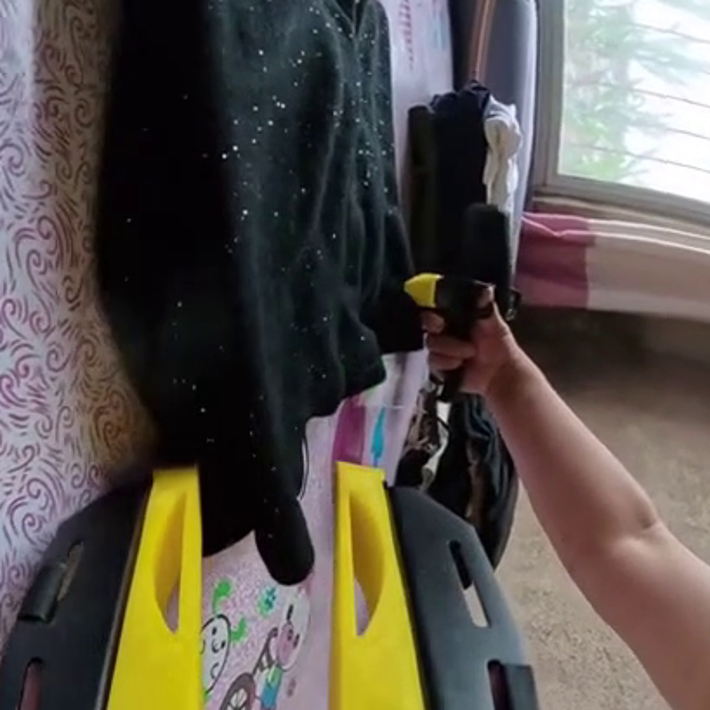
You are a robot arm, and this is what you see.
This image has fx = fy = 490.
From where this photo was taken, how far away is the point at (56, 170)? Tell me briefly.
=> Estimated at 8.3 cm.
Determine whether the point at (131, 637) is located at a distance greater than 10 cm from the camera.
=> No
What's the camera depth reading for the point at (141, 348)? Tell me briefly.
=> Roughly 10.7 cm from the viewpoint.
